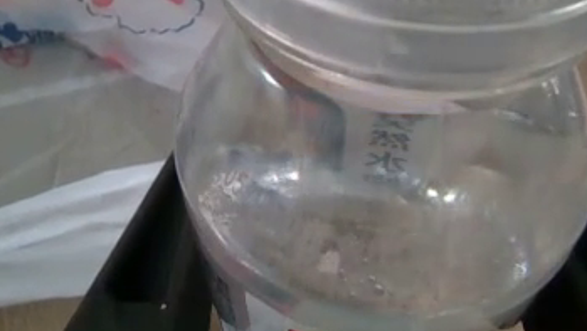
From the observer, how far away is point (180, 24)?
13.40 inches

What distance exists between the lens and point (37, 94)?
320mm

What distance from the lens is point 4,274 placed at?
219 millimetres

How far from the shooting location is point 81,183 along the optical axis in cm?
21.5

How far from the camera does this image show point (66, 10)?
1.086 feet

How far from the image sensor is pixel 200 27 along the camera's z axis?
0.339 meters

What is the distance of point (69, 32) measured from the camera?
34.4 cm

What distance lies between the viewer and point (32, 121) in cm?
31.0

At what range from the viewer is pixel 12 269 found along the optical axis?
219 mm
